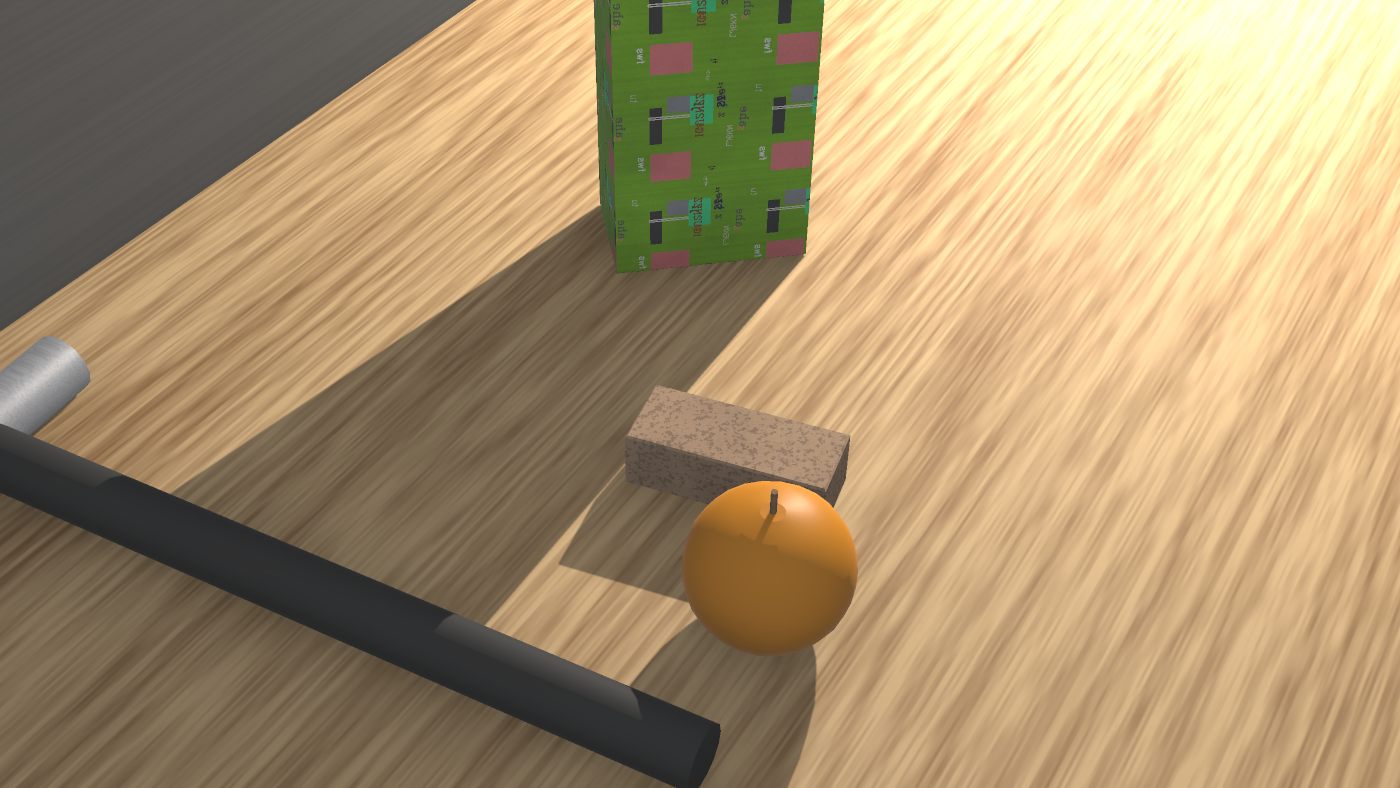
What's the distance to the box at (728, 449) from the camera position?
64.0 centimeters
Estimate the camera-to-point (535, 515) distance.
64.8 centimeters
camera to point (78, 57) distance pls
70.6 centimeters
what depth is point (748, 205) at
74.8 centimeters
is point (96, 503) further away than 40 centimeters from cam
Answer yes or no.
yes
